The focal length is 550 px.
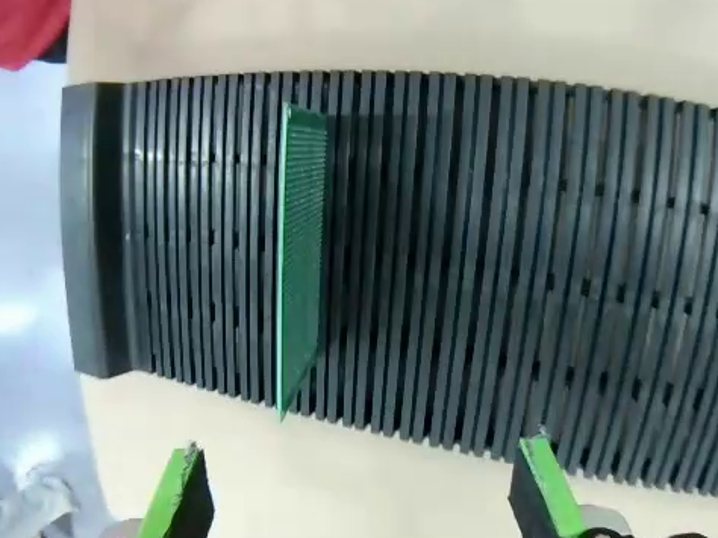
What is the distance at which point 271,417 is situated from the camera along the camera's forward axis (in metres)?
0.323

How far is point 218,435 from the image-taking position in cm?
34.3

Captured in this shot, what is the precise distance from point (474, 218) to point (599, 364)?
3.43 inches

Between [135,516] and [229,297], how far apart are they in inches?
9.79

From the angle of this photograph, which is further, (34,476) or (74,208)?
(34,476)

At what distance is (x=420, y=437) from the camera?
0.893ft

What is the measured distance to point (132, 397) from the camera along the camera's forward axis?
0.370 meters

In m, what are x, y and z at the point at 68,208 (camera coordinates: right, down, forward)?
(-0.171, -0.038, 0.293)

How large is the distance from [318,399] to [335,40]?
0.622ft

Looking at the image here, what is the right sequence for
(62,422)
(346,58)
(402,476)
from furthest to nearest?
(62,422) → (402,476) → (346,58)

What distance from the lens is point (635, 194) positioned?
0.215m

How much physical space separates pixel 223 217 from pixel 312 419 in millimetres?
126

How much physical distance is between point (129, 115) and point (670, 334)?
0.305 metres

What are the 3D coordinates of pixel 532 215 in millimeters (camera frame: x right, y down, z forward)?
(75, -24, 230)

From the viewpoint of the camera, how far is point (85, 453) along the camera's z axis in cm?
180.1

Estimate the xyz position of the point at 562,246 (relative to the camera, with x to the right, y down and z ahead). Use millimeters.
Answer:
(88, -11, 228)

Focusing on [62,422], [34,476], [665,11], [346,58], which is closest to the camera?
[665,11]

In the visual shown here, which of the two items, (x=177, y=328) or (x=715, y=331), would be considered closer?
(x=715, y=331)

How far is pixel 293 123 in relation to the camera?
0.194m

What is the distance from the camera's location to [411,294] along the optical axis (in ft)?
0.856

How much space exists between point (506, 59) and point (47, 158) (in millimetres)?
1702

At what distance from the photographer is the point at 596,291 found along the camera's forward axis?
22.6 cm

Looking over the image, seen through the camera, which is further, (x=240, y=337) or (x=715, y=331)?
(x=240, y=337)
